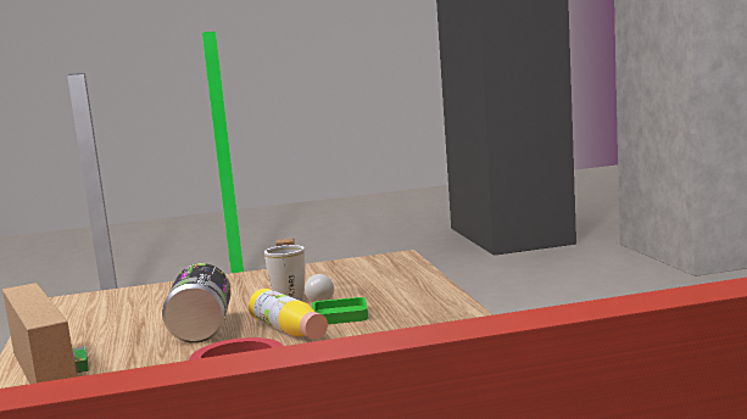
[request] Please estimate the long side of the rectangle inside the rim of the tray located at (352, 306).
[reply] about 62 mm
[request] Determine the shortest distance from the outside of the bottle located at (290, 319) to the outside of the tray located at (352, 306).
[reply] about 13 mm
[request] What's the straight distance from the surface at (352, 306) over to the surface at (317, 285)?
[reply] about 55 mm
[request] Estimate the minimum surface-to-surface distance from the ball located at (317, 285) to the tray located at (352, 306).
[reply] about 16 mm
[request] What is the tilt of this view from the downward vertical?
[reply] about 79°
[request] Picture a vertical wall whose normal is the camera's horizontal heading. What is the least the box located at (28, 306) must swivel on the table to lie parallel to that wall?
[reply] about 62°
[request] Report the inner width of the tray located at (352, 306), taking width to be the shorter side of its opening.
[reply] about 53 mm
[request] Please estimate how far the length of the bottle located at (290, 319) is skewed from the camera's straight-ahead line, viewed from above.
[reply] about 33°
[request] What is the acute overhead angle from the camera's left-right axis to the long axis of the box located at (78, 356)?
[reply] about 72°
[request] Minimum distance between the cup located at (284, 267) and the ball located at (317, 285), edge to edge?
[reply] about 8 mm
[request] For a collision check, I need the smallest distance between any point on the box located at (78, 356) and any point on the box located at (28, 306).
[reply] about 7 mm
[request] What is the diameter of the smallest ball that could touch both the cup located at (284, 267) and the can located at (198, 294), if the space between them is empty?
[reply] about 58 mm
